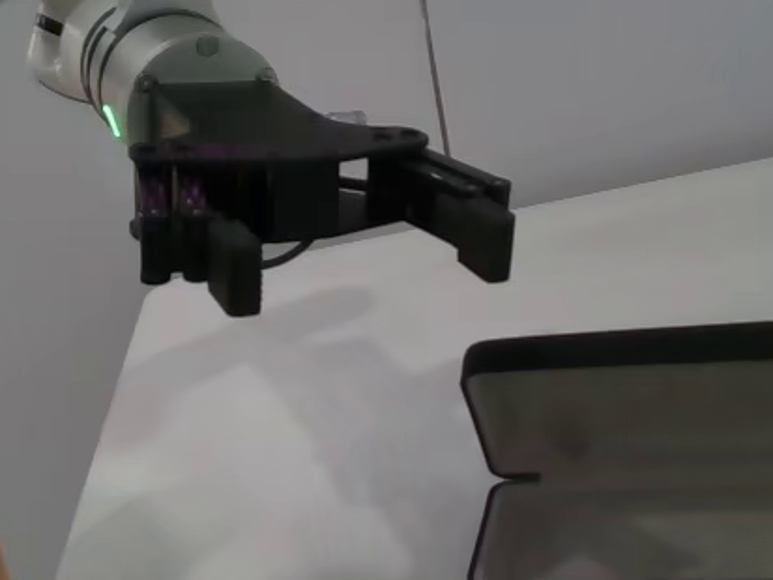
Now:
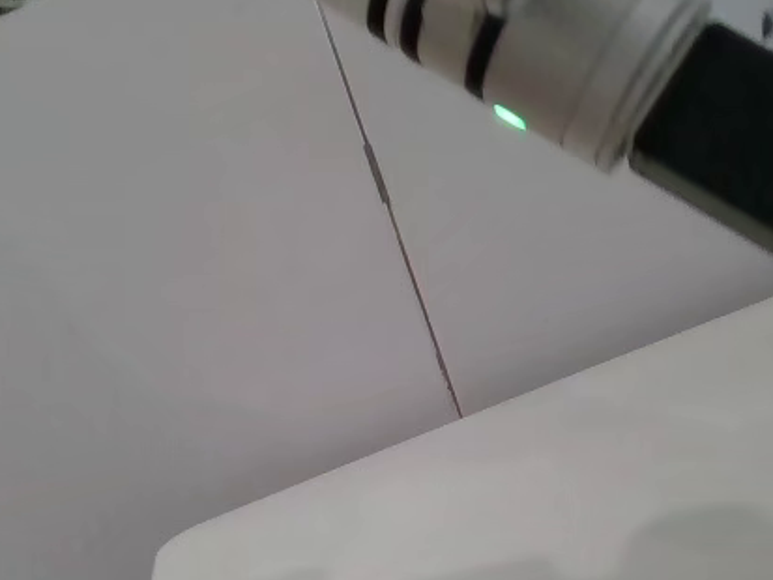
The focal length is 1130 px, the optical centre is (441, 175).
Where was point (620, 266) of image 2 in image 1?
[645, 98]
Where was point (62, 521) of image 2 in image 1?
[59, 248]
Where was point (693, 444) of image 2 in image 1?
[681, 287]
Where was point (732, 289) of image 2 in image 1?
[753, 139]
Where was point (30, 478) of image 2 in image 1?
[32, 202]
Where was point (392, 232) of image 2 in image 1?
[421, 25]
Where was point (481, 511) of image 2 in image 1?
[462, 314]
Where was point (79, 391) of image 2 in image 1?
[88, 128]
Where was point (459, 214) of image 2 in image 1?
[493, 18]
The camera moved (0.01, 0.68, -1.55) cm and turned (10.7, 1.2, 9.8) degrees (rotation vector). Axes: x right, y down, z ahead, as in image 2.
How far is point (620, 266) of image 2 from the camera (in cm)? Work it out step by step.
In image 1: (645, 98)
Lens distortion: small
Without the rotation = (645, 98) rotated by (-10.7, -1.2, -9.8) degrees = (623, 277)
Parallax in y = 277 - 266 = 11 px
Pixels from centre = 277 - 175 = 102 px
Depth = (focal length * move down - pixels from centre * move ahead) / parallax = (1130 * 0.68 - 102 * (-1.55)) / 11 = (768.4 - (-158.1)) / 11 = 926.5 / 11 = 84.2 cm
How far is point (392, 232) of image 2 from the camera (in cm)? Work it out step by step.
In image 1: (421, 25)
Lens distortion: small
Without the rotation = (421, 25) rotated by (-10.7, -1.2, -9.8) degrees = (390, 243)
Parallax in y = 243 - 232 = 11 px
Pixels from centre = 243 - 175 = 68 px
Depth = (focal length * move down - pixels from centre * move ahead) / parallax = (1130 * 0.68 - 68 * (-1.55)) / 11 = (768.4 - (-105.4)) / 11 = 873.8 / 11 = 79.4 cm
